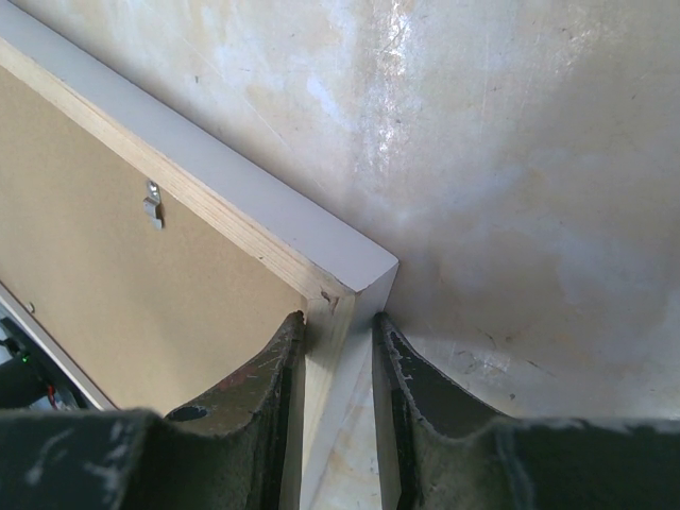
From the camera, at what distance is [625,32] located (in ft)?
0.250

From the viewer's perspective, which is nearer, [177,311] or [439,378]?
[439,378]

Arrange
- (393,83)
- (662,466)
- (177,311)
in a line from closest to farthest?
(662,466)
(393,83)
(177,311)

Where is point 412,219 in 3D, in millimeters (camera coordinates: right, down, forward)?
(20, -10, 123)

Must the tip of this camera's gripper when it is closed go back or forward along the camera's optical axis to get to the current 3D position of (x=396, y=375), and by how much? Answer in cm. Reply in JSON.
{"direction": "back", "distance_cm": 5.8}

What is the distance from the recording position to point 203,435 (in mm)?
41

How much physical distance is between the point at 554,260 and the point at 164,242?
0.158 metres

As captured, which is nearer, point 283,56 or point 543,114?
point 543,114

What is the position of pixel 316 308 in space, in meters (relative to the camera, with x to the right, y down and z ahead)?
(-0.007, 0.016, 0.134)

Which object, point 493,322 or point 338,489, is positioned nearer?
point 493,322

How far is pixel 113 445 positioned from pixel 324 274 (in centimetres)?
9.5

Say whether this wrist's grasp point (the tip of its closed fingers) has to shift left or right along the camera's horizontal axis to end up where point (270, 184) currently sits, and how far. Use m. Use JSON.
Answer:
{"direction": "left", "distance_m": 0.023}

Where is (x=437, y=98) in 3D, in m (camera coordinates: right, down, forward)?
(0.022, -0.036, 0.103)

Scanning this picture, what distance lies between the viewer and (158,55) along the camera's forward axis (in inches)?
6.35

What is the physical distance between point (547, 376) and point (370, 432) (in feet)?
0.295

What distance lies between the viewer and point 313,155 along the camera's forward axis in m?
0.136

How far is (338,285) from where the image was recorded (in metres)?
0.124

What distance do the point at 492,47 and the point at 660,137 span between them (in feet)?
0.117

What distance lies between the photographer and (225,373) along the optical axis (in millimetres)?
221

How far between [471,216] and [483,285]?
0.063ft

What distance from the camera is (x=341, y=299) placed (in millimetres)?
126

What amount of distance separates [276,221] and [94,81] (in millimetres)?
100

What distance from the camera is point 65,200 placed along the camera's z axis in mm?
255

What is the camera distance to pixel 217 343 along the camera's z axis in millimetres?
212

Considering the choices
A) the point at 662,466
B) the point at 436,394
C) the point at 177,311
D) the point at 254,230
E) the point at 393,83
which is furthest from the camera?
the point at 177,311

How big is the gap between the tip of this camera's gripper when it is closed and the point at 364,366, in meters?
0.028

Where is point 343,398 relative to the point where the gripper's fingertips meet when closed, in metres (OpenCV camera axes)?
(0.000, 0.033, 0.025)
